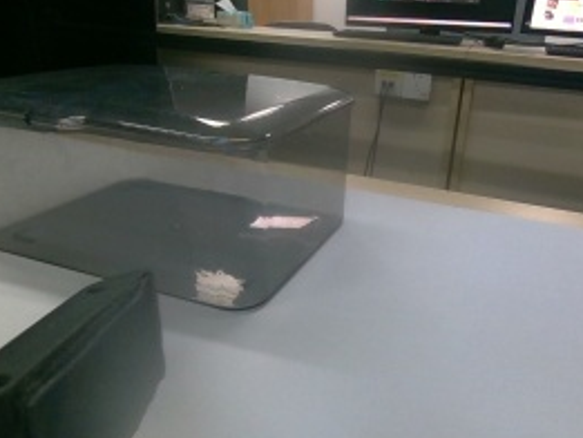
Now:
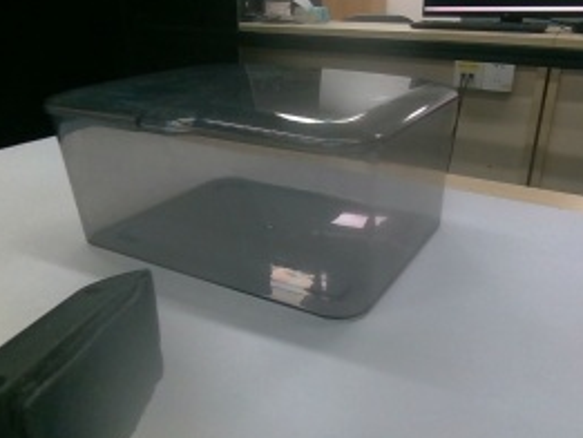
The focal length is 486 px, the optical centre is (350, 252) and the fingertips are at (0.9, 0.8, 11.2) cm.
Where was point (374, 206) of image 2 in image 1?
[267, 203]
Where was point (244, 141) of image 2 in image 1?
[134, 139]
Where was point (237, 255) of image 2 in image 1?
[137, 253]
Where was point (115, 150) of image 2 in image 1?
[5, 149]
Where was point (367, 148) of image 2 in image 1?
[256, 146]
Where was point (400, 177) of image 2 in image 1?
[296, 176]
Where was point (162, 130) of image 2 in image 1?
[53, 128]
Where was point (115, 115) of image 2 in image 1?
[3, 112]
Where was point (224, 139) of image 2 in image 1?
[115, 137]
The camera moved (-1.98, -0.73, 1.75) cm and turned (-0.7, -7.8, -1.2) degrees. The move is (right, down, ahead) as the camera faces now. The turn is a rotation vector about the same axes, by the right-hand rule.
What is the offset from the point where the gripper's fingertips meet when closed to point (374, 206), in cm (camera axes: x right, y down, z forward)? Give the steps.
Match in image 1: (267, 203)
Lens distortion: small
Without the rotation = (267, 203) rotated by (0.7, 7.8, 1.2) degrees = (335, 197)
Shift in x = 335 - 374 = -39 px
Pixels from centre = 335 - 350 = -15 px
Depth = (focal length * move right - pixels from centre * move ahead) / shift = (486 * (-1.98) - (-15) * 1.75) / (-39) = (-962.28 - (-26.25)) / (-39) = -936.03 / (-39) = 24.0 cm
Right of the camera = (x - centre x) * depth / focal length = (374 - 350) * 24.0 / 486 = 1.2 cm
Down from the camera = (y - centre y) * depth / focal length = (206 - 252) * 24.0 / 486 = -2.3 cm
From the fingertips = (right, down, depth) - fingertips = (1.2, -2.3, 24.0) - (0.9, 0.8, 11.2) = (0.3, -3.1, 12.8) cm
If I closed now, would that point be between the fingertips? no
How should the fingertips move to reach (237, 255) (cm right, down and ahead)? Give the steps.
Match in image 1: (137, 253)
Lens distortion: small
Without the rotation = (137, 253) rotated by (0.7, 7.8, 1.2) degrees = (212, 244)
Shift in x = 212 - 237 = -25 px
Pixels from centre = 212 - 350 = -138 px
Depth = (focal length * move right - pixels from centre * move ahead) / shift = (486 * (-1.98) - (-138) * 1.75) / (-25) = (-962.28 - (-241.5)) / (-25) = -720.78 / (-25) = 28.8 cm
Right of the camera = (x - centre x) * depth / focal length = (237 - 350) * 28.8 / 486 = -6.7 cm
Down from the camera = (y - centre y) * depth / focal length = (255 - 252) * 28.8 / 486 = 0.2 cm
From the fingertips = (right, down, depth) - fingertips = (-6.7, 0.2, 28.8) - (0.9, 0.8, 11.2) = (-7.6, -0.6, 17.6) cm
If I closed now, would that point be between the fingertips? no
